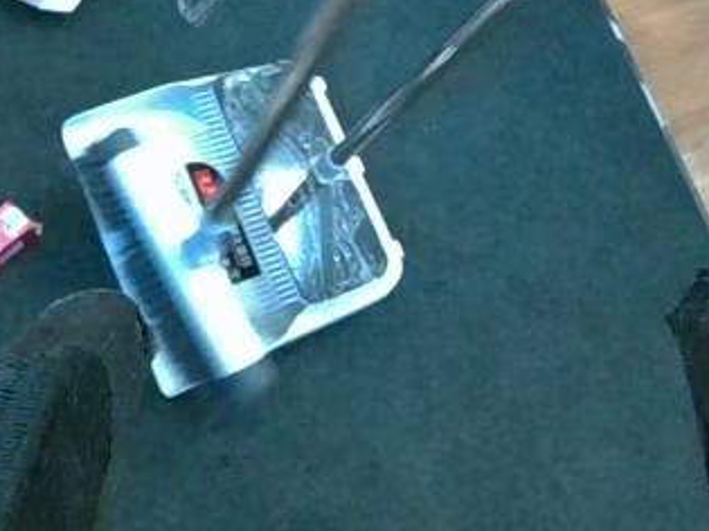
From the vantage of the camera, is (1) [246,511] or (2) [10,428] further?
(1) [246,511]

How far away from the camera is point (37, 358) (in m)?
0.086

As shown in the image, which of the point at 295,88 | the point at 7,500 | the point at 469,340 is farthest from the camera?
the point at 469,340

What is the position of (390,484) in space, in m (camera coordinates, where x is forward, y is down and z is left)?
(0.863, 0.199, -0.034)

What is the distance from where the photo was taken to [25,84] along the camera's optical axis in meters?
0.806

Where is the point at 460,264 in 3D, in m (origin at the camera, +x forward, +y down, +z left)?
(0.951, -0.003, -0.111)

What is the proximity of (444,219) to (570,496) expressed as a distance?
11.94 inches

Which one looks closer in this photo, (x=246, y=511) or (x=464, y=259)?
(x=246, y=511)

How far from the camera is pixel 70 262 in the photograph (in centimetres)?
78.9

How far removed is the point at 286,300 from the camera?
0.787 meters

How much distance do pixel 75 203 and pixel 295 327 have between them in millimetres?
222

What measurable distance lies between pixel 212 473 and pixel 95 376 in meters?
0.740

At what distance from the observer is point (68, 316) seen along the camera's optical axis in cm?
9.6

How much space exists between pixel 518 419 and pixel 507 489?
6.9cm

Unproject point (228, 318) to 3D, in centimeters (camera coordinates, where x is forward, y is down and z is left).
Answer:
(79.2, 4.4, 10.7)

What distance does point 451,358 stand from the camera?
3.022 feet

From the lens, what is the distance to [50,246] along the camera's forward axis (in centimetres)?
78.6

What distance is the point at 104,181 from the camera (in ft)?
2.633

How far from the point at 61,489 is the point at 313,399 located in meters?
0.785

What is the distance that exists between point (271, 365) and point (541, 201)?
0.367 meters

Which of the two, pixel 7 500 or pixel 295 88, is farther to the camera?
pixel 295 88

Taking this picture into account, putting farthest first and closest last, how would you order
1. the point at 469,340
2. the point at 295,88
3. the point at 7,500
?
1. the point at 469,340
2. the point at 295,88
3. the point at 7,500

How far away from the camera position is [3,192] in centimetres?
77.9
